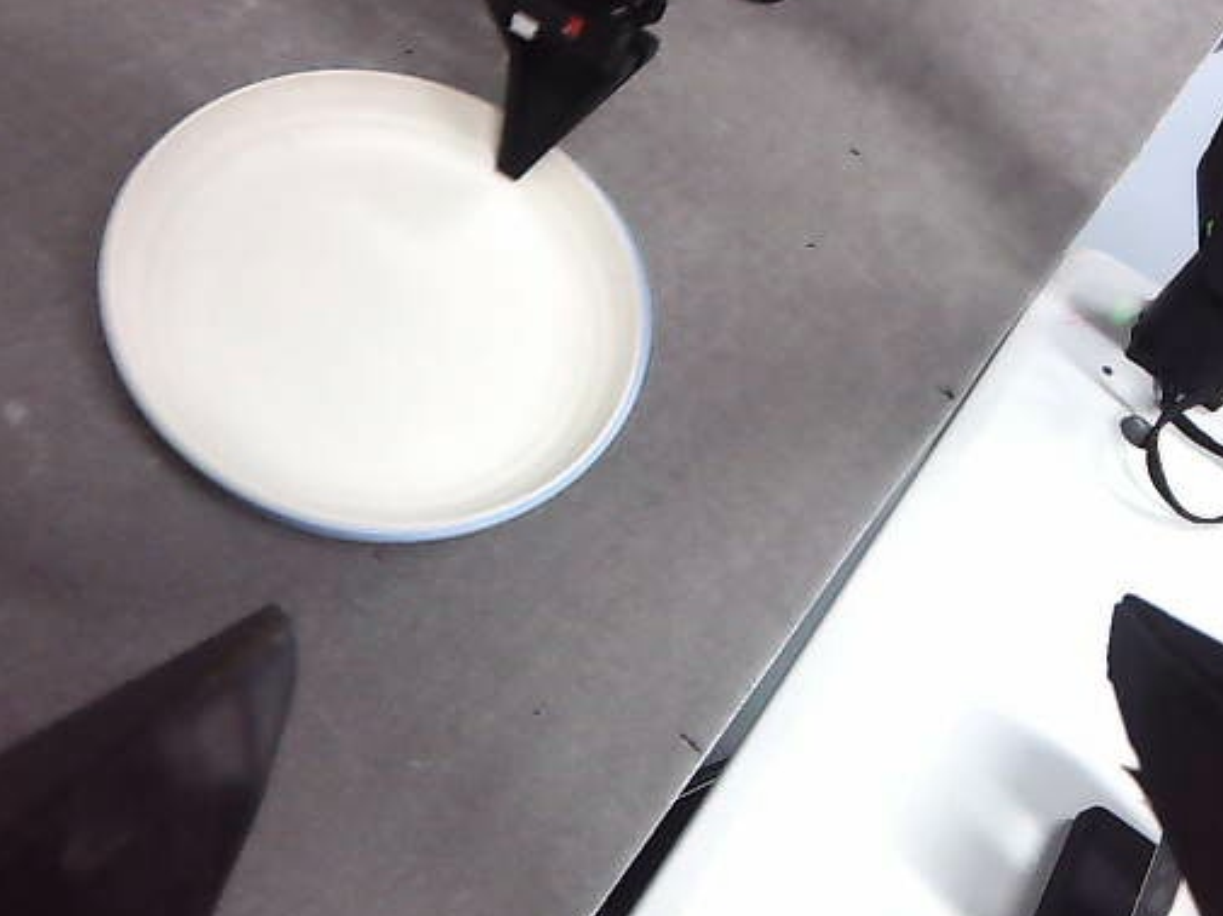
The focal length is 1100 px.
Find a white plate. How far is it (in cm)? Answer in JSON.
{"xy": [383, 335], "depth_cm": 48.3}
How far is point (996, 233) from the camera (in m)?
0.625
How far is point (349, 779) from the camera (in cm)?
38.8
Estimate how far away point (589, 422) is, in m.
0.477
